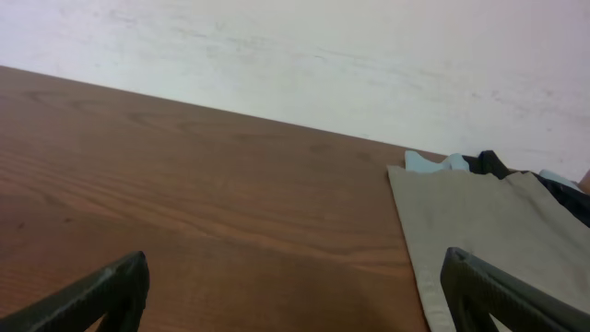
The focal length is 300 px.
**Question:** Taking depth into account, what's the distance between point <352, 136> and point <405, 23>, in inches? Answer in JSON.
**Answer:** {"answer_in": 8.8}

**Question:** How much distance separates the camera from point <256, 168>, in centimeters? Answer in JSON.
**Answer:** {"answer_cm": 45.4}

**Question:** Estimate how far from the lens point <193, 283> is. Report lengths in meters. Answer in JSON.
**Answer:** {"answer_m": 0.272}

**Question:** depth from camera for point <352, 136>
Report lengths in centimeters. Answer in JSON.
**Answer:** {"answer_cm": 61.5}

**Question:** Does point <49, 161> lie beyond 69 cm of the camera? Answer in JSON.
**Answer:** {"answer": false}

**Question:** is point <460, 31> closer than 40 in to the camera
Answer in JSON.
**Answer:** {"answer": true}

